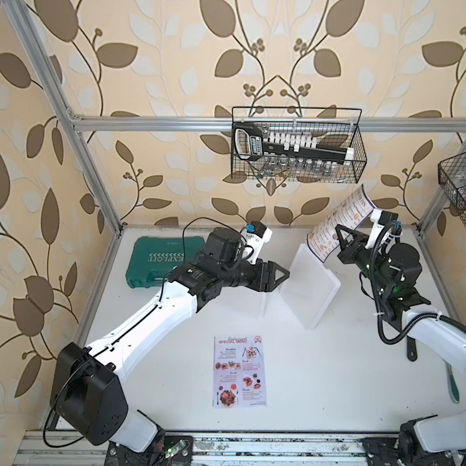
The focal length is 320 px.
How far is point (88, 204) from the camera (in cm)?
108.6
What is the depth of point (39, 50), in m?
0.788
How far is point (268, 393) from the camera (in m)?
0.846
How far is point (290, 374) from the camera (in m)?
0.879
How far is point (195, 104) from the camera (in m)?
0.904
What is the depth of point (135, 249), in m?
1.097
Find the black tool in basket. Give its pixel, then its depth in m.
(249, 143), 0.869 m
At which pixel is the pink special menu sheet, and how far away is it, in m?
(238, 372), 0.881 m
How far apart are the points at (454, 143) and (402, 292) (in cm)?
61.5
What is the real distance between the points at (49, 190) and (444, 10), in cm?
107.4
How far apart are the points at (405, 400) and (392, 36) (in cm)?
90.5
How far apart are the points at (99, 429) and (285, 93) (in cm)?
86.9
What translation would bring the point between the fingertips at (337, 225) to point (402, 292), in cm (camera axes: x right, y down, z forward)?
10.0, 15.2, -12.9
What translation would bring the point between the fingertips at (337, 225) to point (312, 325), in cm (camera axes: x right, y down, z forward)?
-3.6, 27.5, 13.5
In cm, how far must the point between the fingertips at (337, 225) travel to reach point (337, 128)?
31.9
